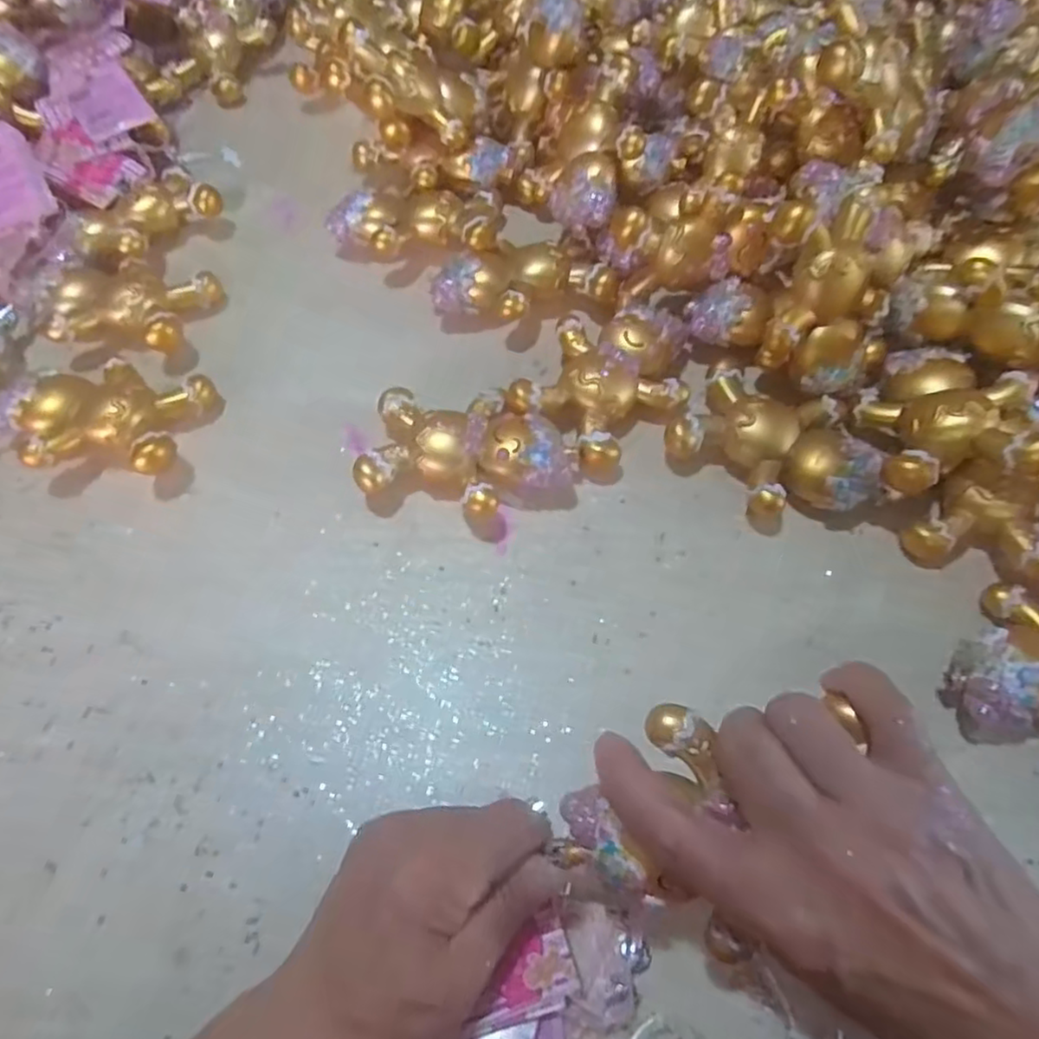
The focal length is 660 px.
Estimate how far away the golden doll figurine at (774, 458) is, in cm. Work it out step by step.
Endpoints: (712, 370), (876, 499)
Real size: about 11.6 cm
Size in the image = sqrt((876 - 712)^2 + (499 - 370)^2) = 209 px
Depth = focal length * real size / size in the image = 660 * 11.6 / 209 = 36.6 cm
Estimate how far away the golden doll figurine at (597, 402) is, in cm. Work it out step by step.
Endpoints: (680, 325), (573, 448)
Real size: about 9.5 cm
Size in the image = sqrt((680 - 573)^2 + (448 - 325)^2) = 163 px
Depth = focal length * real size / size in the image = 660 * 9.5 / 163 = 38.5 cm
